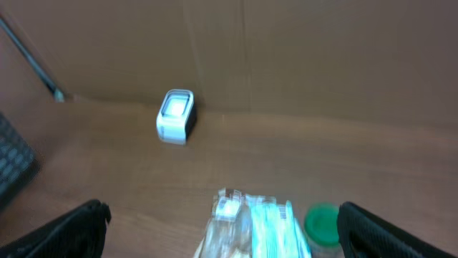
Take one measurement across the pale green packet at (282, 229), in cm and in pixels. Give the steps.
Actual span ≈ 8.2 cm
Opposite edges: (253, 230), (300, 229)
Apparent span = √((300 − 253)² + (230 − 229)²) = 47 px
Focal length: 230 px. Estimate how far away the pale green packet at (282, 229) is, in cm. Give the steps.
Distance = focal length × actual span / apparent span = 230 × 8.2 / 47 = 40.1 cm
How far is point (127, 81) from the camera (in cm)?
79.4
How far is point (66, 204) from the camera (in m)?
0.56
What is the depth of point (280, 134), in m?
0.63
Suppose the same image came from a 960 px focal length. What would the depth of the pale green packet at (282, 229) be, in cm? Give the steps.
Distance = focal length × actual span / apparent span = 960 × 8.2 / 47 = 167.5 cm
